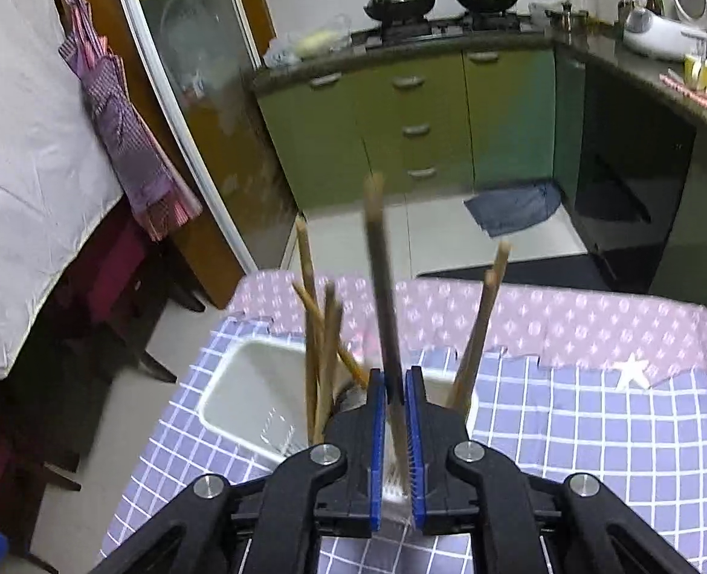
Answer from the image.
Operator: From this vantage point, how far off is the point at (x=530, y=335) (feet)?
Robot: Roughly 1.1 ft from the viewpoint.
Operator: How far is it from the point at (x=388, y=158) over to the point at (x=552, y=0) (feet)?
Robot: 4.2 ft or so.
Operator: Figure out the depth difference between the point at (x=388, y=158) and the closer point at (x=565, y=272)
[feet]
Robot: 1.1 ft behind.
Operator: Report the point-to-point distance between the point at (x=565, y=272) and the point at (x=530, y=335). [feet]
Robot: Around 3.7 ft, point to point.
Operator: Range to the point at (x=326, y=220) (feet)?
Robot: I'd estimate 6.2 ft.
